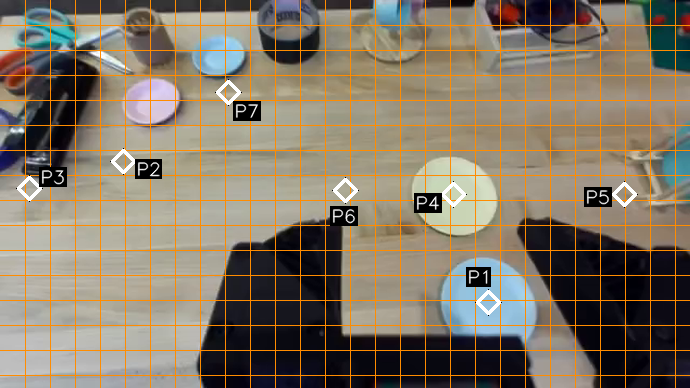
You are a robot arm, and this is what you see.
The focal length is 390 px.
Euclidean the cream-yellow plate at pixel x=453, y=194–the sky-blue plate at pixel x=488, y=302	14.6 cm
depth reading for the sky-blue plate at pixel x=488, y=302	47.8 cm
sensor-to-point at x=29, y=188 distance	52.1 cm
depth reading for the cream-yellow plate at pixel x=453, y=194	53.5 cm
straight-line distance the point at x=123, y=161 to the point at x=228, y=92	17.7 cm
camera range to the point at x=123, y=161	54.1 cm
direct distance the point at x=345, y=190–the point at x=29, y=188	42.0 cm
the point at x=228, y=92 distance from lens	59.4 cm
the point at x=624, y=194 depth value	54.5 cm
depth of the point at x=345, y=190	53.5 cm
